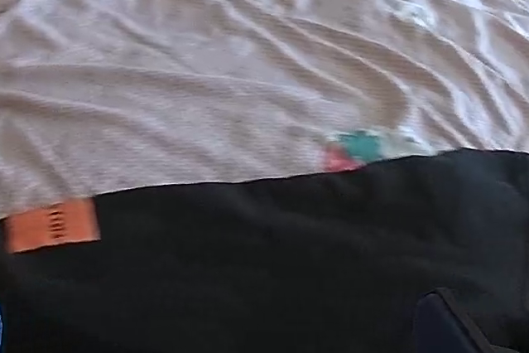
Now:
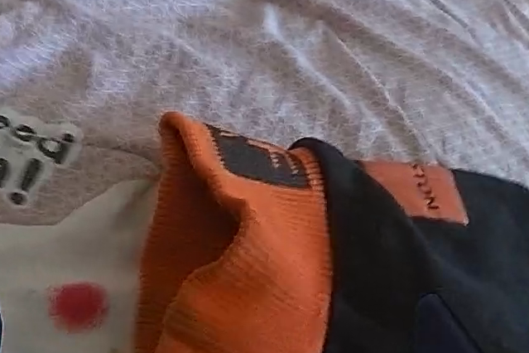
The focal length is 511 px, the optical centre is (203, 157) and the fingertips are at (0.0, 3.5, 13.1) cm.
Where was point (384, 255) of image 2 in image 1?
out of view
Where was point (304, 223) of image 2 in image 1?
out of view
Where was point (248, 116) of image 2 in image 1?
out of view
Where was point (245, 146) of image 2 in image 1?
out of view
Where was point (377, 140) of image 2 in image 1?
[31, 194]
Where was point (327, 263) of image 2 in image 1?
out of view
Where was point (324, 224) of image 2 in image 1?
out of view
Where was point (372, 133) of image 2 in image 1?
[27, 190]
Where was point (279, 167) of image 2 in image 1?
out of view
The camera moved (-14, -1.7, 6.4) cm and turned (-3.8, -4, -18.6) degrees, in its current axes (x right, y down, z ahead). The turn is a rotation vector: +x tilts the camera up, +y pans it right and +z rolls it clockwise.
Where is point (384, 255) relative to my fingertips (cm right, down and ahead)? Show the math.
Match in image 1: out of view, so can't triangulate
Depth by eye ≈ 14.1 cm
Right of the camera ≈ 5.3 cm
Down from the camera ≈ 2.9 cm
Offset = (right, down, depth) - fingertips = (5.3, 2.9, 14.1) - (0.0, 3.5, 13.1) = (5.3, -0.6, 1.0) cm
Would the fingertips close on that exact spot? no
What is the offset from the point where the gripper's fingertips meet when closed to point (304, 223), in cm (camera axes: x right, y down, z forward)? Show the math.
Match in image 1: out of view, so can't triangulate
Depth by eye ≈ 13.8 cm
Right of the camera = (x - centre x) * depth / focal length = (304 - 203) * 13.8 / 511 = 2.7 cm
Down from the camera = (y - centre y) * depth / focal length = (223 - 157) * 13.8 / 511 = 1.8 cm
Offset = (right, down, depth) - fingertips = (2.7, 1.8, 13.8) - (0.0, 3.5, 13.1) = (2.7, -1.7, 0.7) cm
Would the fingertips close on that exact spot? maybe
